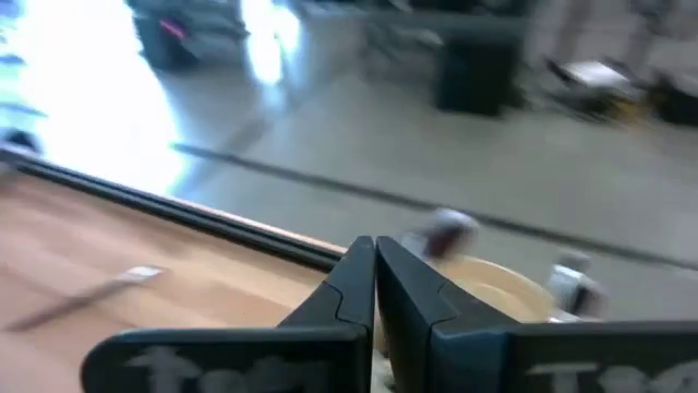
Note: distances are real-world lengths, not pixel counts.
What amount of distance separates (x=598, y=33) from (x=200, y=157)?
3.784m

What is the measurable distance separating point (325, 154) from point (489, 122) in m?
1.129

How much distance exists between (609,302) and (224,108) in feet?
8.146

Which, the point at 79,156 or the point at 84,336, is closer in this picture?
the point at 84,336

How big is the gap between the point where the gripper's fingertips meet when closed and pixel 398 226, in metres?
1.542

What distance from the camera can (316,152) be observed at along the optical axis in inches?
83.09

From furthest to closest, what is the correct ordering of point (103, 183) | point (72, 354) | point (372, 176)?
point (372, 176)
point (103, 183)
point (72, 354)

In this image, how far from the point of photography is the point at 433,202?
5.755 feet

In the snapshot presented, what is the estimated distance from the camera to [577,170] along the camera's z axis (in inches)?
76.16

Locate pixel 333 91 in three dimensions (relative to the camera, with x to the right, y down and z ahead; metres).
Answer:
(-0.107, -0.794, 2.778)

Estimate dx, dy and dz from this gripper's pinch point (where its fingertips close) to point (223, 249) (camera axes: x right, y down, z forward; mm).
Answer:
(-156, 48, 306)

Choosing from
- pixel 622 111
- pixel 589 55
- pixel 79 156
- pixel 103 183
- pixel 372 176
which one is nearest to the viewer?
pixel 103 183

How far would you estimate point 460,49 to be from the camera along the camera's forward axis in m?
2.231

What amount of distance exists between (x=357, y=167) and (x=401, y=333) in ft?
6.282

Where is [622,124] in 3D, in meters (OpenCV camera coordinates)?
(1.816, -0.445, 2.313)

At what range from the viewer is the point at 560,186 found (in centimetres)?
183.7

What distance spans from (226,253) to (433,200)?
1.467 metres

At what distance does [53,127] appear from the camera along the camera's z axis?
7.970ft

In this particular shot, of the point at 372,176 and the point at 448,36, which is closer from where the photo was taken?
the point at 372,176

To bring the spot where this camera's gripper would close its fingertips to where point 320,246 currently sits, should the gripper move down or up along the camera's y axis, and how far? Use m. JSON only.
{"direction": "down", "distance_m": 0.041}

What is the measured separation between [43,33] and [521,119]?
4.767m

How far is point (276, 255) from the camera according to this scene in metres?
0.404

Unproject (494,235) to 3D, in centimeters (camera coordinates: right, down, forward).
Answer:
(66.0, 19.0, 158.0)

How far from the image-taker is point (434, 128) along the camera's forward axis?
2.302 m

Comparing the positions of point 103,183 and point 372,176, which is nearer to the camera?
point 103,183

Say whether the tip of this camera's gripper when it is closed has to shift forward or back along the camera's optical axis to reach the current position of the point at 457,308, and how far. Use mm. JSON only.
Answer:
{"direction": "back", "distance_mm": 45}

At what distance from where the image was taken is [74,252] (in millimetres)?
415
